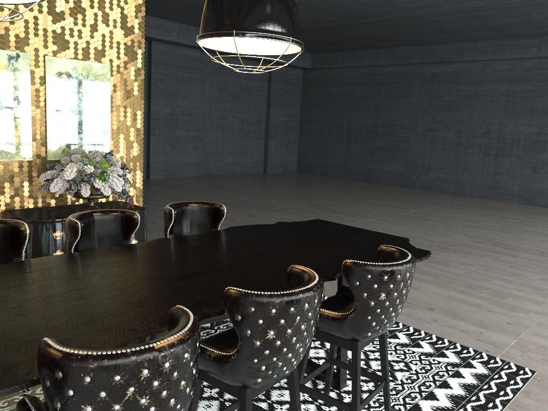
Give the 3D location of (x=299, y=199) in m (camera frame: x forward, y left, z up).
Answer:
(11.36, -0.62, 0.02)

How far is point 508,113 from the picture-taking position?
12845mm

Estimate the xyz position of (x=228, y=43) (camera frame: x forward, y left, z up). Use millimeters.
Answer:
(2957, 282, 979)

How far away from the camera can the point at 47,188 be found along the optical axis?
471cm

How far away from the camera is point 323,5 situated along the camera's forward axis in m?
10.2

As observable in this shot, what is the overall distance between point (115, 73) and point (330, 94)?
12.2 meters

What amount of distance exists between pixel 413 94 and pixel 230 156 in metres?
6.17

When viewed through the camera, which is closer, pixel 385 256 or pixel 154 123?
pixel 385 256

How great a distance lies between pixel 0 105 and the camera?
15.2 ft

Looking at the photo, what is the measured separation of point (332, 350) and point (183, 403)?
1.62 metres

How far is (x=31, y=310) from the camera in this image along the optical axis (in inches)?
77.5

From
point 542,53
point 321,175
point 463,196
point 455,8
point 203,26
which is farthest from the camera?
point 321,175

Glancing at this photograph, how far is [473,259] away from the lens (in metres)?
6.76

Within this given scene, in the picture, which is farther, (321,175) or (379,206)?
(321,175)

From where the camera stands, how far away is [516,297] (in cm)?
525

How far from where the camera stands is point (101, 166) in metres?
4.88

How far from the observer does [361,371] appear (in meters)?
2.87

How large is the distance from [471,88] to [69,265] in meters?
13.3

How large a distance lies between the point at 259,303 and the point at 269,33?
1404 millimetres

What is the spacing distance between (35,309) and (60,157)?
3.29 meters

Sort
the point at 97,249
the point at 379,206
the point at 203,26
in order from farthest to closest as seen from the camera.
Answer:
the point at 379,206 > the point at 97,249 > the point at 203,26

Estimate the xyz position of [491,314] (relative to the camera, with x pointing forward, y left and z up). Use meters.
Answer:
(4.72, -2.16, -1.13)
